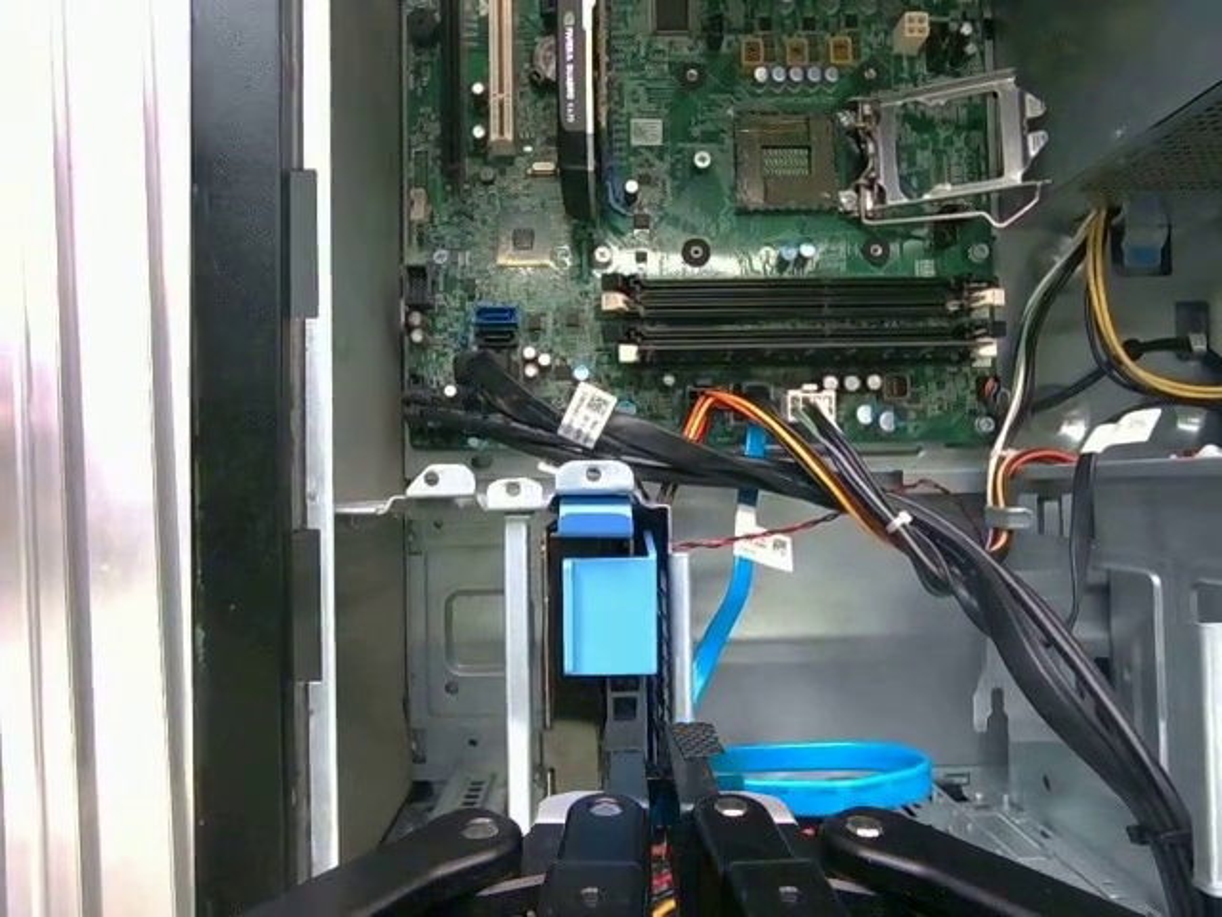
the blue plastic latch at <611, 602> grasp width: 2 centimeters
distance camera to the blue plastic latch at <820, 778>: 17 centimeters
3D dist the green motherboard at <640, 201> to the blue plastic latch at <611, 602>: 20 centimeters
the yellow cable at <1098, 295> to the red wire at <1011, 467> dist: 7 centimeters
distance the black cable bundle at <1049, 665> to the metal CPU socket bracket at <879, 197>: 19 centimeters
